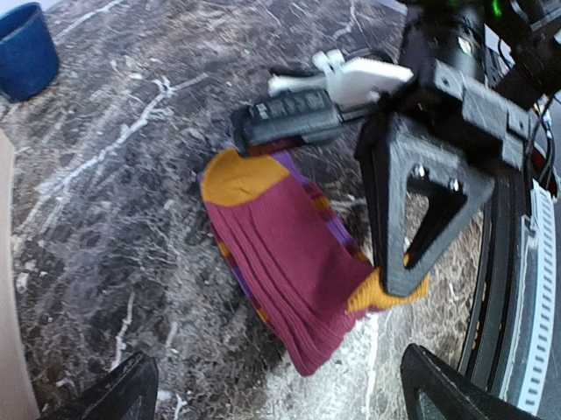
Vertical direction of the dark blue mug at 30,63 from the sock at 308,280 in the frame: up
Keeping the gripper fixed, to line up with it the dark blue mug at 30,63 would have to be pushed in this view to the right.
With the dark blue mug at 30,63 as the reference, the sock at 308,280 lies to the right in the picture.
